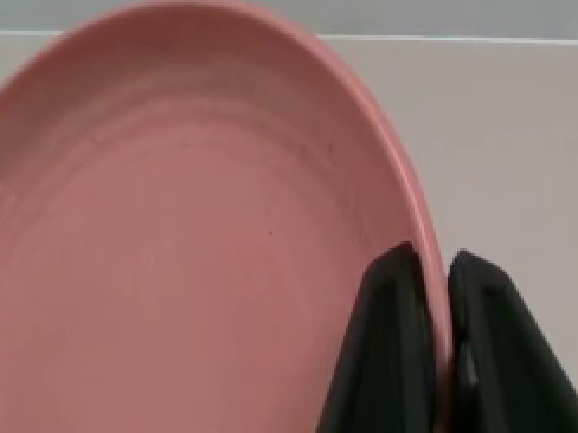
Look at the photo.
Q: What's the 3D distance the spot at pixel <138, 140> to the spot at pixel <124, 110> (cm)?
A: roughly 0.9 centimetres
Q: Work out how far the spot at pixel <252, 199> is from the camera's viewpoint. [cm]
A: roughly 17.5 centimetres
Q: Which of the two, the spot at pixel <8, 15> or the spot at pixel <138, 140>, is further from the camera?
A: the spot at pixel <8, 15>
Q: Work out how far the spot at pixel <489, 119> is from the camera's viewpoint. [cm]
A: roughly 66.2 centimetres
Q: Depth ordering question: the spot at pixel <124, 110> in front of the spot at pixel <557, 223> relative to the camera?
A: yes
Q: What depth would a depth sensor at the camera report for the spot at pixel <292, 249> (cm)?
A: roughly 16.4 centimetres
